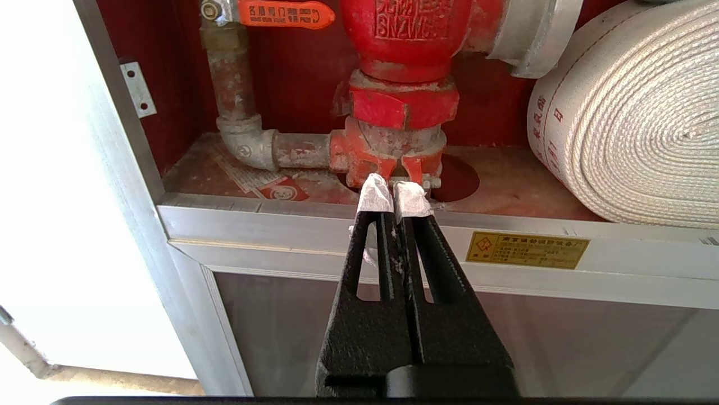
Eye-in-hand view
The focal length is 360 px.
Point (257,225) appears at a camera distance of 30.6 centimeters.
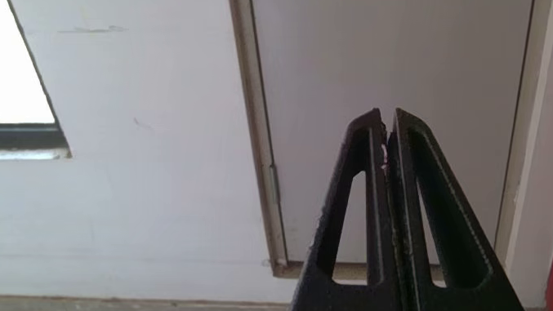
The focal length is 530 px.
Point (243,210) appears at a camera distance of 126.0 centimeters.
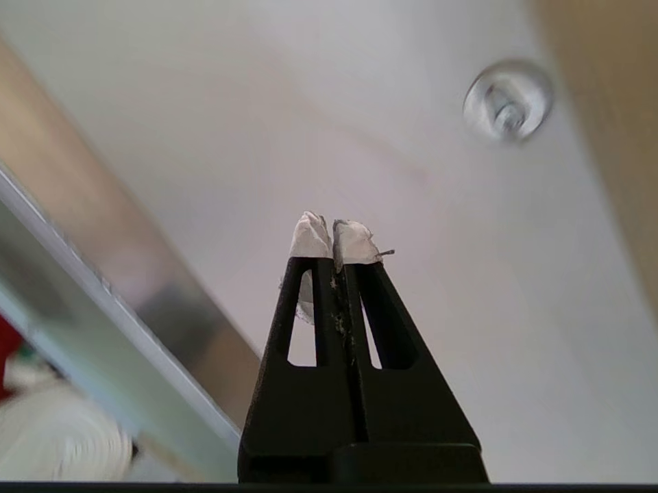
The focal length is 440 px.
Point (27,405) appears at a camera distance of 57.8 centimeters.
